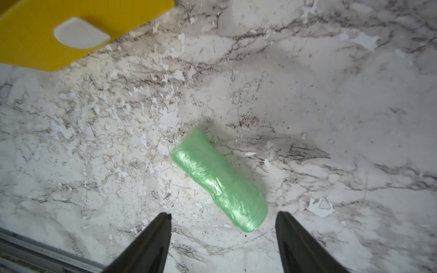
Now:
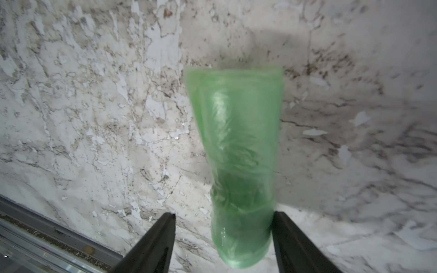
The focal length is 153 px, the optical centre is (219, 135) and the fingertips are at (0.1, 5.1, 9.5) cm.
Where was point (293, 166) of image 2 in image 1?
[244, 174]
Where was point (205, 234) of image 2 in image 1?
[197, 236]
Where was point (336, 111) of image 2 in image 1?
[257, 142]
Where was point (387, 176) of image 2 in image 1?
[291, 173]
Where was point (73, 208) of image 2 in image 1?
[92, 235]
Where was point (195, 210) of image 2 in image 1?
[189, 216]
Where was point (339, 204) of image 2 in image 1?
[273, 195]
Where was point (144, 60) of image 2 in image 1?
[158, 124]
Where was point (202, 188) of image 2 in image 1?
[193, 198]
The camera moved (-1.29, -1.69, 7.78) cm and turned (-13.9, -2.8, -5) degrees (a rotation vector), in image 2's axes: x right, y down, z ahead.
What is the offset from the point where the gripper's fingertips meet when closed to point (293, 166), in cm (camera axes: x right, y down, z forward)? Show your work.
Match in image 1: (244, 174)
Lens distortion: small
Corrected for the turn = (244, 174) rotated by (13.9, 2.8, 5) degrees = (249, 139)
Shift in x = 249 - 293 = -44 px
Pixels from centre = 249 - 219 = 30 px
Depth = (focal length * move right - pixels from centre * move ahead) / shift = (153 * (-1.29) - 30 * 7.78) / (-44) = (-197.37 - 233.4) / (-44) = -430.77 / (-44) = 9.8 cm
Right of the camera = (x - centre x) * depth / focal length = (293 - 219) * 9.8 / 153 = 4.7 cm
Down from the camera = (y - centre y) * depth / focal length = (166 - 135) * 9.8 / 153 = 2.0 cm
From the fingertips = (right, down, depth) - fingertips = (4.7, 2.0, 9.8) - (0.1, 5.1, 9.5) = (4.6, -3.1, 0.3) cm
Is that point where the fingertips would close? no
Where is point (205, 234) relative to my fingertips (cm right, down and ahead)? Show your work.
Match in image 1: (197, 236)
Lens distortion: small
Corrected for the turn = (197, 236) rotated by (13.9, 2.8, 5) degrees = (200, 187)
Shift in y = 187 - 234 = -47 px
Pixels from centre = 187 - 135 = 52 px
Depth = (focal length * move down - pixels from centre * move ahead) / shift = (153 * (-1.69) - 52 * 7.78) / (-47) = (-258.57 - 404.56) / (-47) = -663.13 / (-47) = 14.1 cm
Right of the camera ~ -1.3 cm
Down from the camera ~ 8.5 cm
From the fingertips = (right, down, depth) - fingertips = (-1.3, 8.5, 14.1) - (0.1, 5.1, 9.5) = (-1.4, 3.4, 4.6) cm
Is that point where the fingertips would close? no
